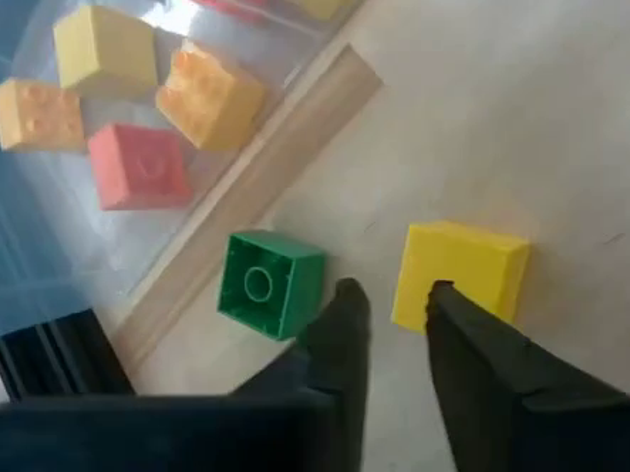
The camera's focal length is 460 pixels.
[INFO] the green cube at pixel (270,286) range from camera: 165 mm
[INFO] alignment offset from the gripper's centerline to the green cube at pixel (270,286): 41 mm to the left; 23 mm down
